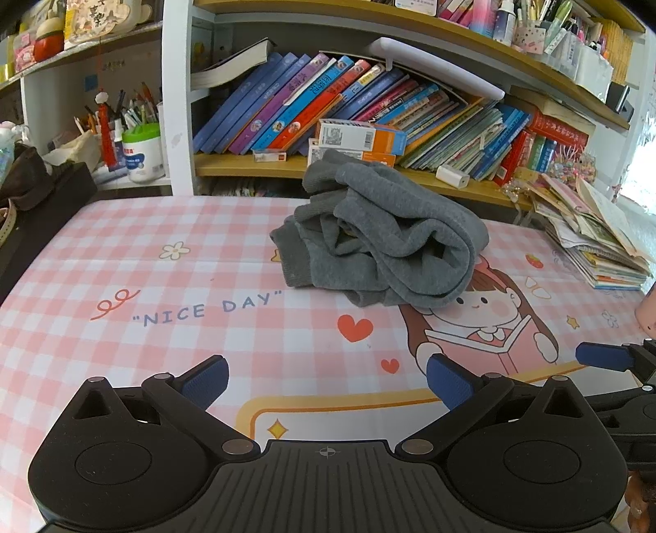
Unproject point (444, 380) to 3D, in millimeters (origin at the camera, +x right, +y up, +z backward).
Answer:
(49, -41, -119)

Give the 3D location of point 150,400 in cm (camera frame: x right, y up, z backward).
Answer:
(-5.3, -3.5, -7.6)

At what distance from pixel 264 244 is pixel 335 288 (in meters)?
0.121

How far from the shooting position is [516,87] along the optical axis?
1.629ft

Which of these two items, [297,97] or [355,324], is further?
[297,97]

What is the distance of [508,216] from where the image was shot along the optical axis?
1.765 ft

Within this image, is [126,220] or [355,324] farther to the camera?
[126,220]

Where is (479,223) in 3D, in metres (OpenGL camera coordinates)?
(0.186, 0.073, -0.340)

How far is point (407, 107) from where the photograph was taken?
1.483 ft

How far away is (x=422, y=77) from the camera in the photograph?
0.416 metres

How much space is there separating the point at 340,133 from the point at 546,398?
0.450 meters

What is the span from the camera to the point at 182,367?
0.740 feet

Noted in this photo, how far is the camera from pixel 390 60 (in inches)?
14.81

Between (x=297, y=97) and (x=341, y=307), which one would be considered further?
(x=297, y=97)

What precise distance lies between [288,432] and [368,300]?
0.153 m

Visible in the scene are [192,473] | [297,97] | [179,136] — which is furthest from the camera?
[297,97]

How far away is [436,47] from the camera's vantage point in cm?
41.8

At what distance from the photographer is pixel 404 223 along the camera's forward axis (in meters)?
0.269

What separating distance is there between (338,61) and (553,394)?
0.518 meters

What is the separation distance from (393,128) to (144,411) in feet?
1.702

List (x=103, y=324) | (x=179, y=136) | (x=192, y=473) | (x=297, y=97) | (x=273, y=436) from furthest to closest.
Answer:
(x=297, y=97) → (x=179, y=136) → (x=103, y=324) → (x=273, y=436) → (x=192, y=473)

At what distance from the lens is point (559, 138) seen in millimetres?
496

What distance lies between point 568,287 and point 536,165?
0.379 m
